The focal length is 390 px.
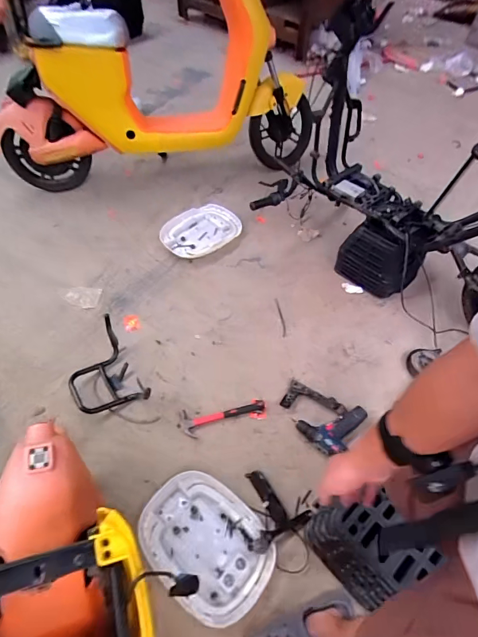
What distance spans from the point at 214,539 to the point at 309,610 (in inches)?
11.05

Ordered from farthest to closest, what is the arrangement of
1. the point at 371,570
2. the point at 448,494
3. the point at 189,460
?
the point at 189,460 → the point at 371,570 → the point at 448,494

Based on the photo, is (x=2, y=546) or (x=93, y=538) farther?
(x=2, y=546)

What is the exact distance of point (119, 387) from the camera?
4.312ft

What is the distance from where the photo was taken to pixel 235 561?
1.005 m

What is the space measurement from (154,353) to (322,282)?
744mm

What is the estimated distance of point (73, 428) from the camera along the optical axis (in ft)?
3.942

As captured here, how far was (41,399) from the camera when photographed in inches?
50.87

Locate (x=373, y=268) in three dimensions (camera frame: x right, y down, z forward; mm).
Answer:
(505, -188, 1450)

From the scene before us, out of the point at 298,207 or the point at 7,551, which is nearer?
the point at 7,551

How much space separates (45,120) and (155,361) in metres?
1.141

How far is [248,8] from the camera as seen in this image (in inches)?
66.61

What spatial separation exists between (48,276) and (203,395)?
0.942m

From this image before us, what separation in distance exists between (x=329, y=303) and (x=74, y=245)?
115.0 centimetres

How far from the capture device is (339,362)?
4.573ft

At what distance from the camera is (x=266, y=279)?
1.613m

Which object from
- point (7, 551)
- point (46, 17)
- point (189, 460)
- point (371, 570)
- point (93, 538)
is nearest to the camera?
point (93, 538)

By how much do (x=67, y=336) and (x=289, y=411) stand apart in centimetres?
85.2

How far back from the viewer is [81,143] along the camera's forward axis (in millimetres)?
1761

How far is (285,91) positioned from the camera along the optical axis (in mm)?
1925

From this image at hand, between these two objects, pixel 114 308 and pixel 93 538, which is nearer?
pixel 93 538

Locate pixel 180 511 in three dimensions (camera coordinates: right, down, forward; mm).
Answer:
(-163, 538, 1079)

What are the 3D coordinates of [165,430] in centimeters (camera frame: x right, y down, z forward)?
(-22.9, 35.1, 121.5)
